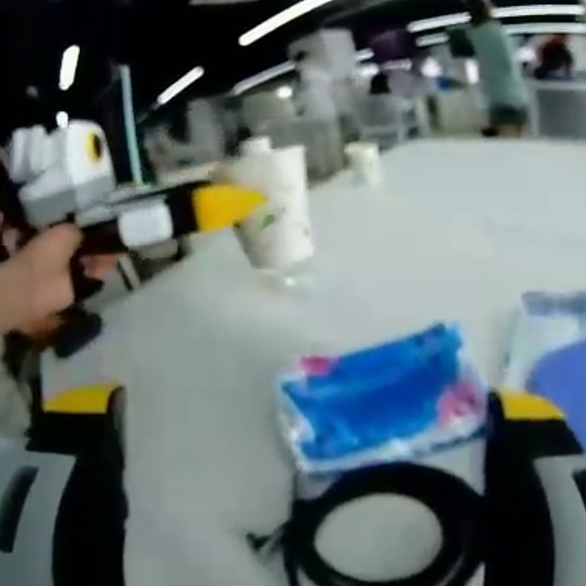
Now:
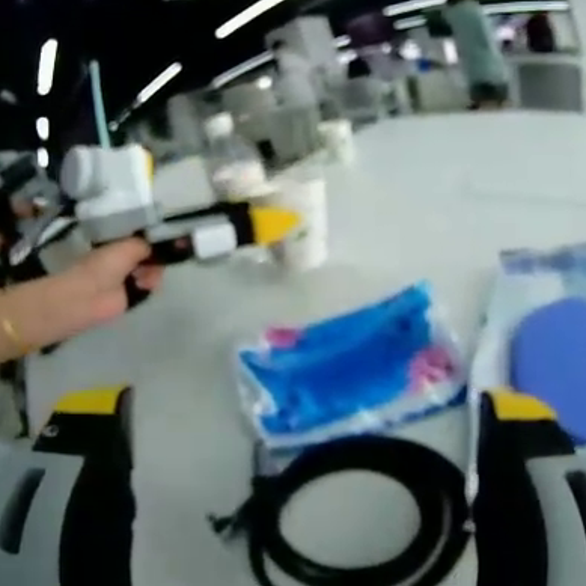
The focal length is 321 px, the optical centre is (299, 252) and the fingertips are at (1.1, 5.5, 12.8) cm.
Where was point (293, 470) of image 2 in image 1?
[329, 494]
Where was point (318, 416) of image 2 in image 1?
[352, 444]
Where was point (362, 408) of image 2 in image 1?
[393, 438]
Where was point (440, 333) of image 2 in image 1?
[468, 372]
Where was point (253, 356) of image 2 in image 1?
[293, 386]
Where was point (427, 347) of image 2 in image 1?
[454, 382]
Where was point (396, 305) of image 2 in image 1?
[429, 342]
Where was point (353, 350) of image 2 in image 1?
[386, 383]
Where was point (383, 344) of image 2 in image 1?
[414, 378]
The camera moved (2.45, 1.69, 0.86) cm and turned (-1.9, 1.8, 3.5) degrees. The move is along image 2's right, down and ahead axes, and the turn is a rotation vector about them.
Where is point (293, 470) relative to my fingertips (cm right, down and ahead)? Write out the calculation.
In image 1: (329, 494)
Lens distortion: too large to triangulate
Estimated depth ≈ 14.2 cm
Right of the camera ≈ -0.3 cm
Down from the camera ≈ 11.7 cm
From the fingertips = (right, down, depth) − fingertips = (-0.3, 11.7, 14.2) − (1.1, 5.5, 12.8) = (-1.4, 6.2, 1.4) cm
Between the fingers? no
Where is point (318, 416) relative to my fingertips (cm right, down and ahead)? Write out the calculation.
In image 1: (352, 444)
Lens distortion: too large to triangulate
Estimated depth ≈ 17.5 cm
Right of the camera ≈ 1.2 cm
Down from the camera ≈ 9.9 cm
From the fingertips = (right, down, depth) − fingertips = (1.2, 9.9, 17.5) − (1.1, 5.5, 12.8) = (0.1, 4.4, 4.7) cm
Between the fingers? no
